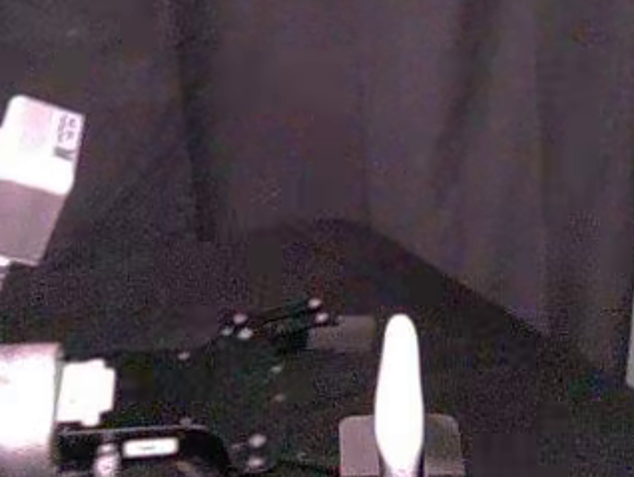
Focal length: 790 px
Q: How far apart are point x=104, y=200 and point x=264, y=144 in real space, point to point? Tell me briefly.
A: Around 17.3 centimeters.
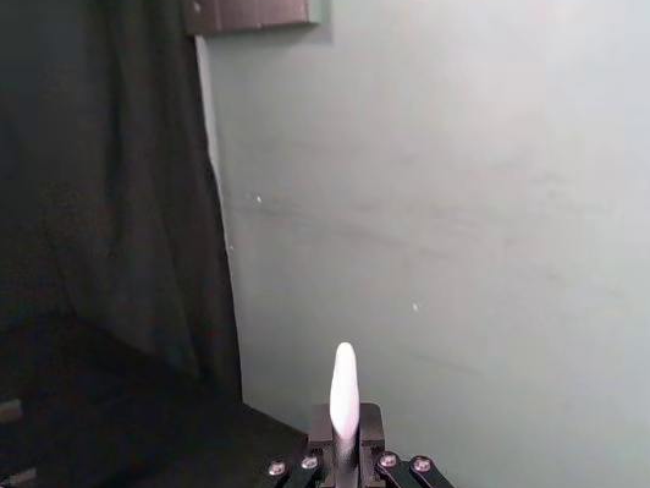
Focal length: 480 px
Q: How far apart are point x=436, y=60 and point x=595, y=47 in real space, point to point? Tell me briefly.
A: Around 19.0 centimeters.
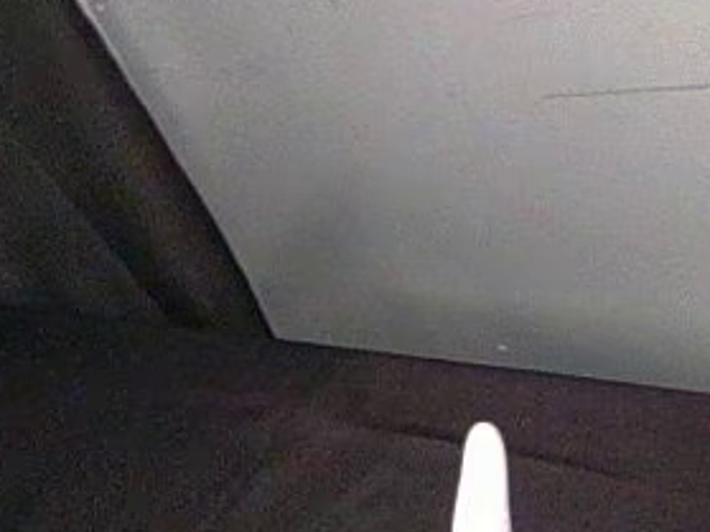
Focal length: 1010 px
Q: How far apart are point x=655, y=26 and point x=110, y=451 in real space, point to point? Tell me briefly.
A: Around 42.4 centimeters.
